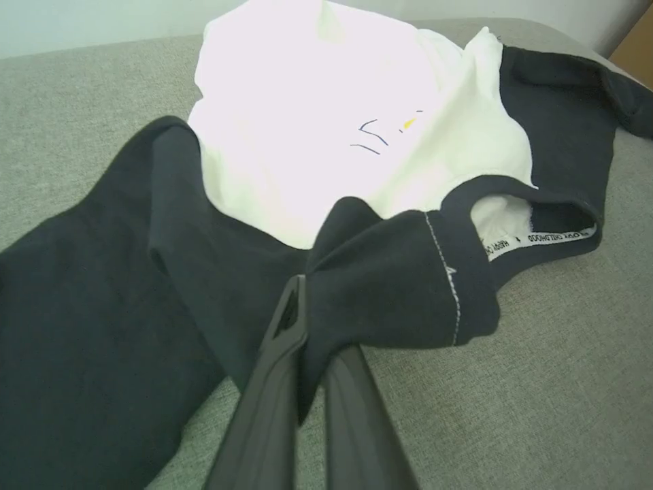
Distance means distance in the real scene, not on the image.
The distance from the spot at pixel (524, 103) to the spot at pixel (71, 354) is 0.377 m.
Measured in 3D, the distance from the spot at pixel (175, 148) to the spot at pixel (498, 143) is 0.226 m.
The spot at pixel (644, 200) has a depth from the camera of 0.266 m.
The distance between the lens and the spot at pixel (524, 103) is 0.306 m.
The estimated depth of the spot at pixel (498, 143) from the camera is 0.255 m.
